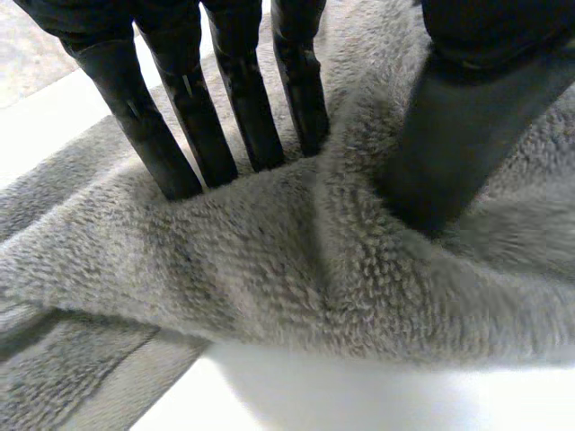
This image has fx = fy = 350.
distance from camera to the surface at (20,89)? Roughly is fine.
Looks like 597 mm.

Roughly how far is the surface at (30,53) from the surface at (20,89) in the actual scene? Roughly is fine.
They're about 63 mm apart.

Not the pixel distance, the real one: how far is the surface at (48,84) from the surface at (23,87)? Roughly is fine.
I get 36 mm.

